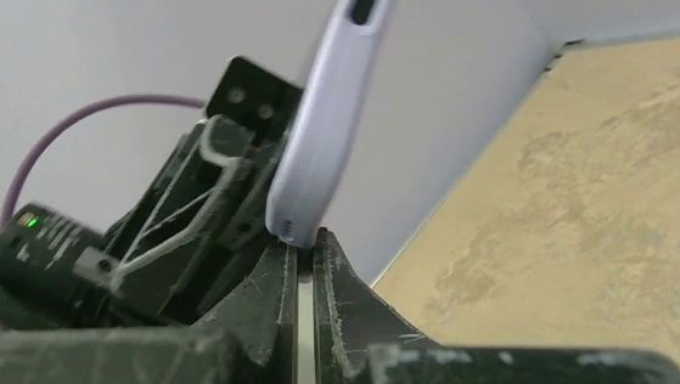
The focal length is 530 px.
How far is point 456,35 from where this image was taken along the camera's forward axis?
2.671 feet

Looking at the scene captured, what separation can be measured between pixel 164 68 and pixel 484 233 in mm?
461

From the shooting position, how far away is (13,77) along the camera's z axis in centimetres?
64.0

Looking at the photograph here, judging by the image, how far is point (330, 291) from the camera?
0.099 meters

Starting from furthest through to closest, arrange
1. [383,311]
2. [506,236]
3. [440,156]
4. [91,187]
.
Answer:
[440,156] → [91,187] → [506,236] → [383,311]

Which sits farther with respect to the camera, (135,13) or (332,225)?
(332,225)

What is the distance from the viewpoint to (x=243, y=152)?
0.236 metres

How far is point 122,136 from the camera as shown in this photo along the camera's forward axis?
26.78 inches

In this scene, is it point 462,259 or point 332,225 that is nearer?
point 462,259

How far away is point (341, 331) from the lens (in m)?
0.080

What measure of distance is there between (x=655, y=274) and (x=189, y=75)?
0.569m

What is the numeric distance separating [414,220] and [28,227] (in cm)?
63.1

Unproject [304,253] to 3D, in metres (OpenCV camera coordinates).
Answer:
(-0.008, 0.014, 0.123)

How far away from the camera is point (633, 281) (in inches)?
18.81

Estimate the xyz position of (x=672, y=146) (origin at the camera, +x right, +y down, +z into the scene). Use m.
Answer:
(0.339, -0.047, 0.553)

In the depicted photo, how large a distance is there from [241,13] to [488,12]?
1.278 ft

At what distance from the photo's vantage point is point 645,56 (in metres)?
0.683

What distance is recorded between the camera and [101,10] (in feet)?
2.139

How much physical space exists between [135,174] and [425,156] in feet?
1.397

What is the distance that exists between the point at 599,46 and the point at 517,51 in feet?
0.391

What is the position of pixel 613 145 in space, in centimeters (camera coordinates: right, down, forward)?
(30.9, -5.3, 61.1)

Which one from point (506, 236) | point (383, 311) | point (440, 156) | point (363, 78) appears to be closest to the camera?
point (383, 311)

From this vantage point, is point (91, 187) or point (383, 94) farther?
point (383, 94)
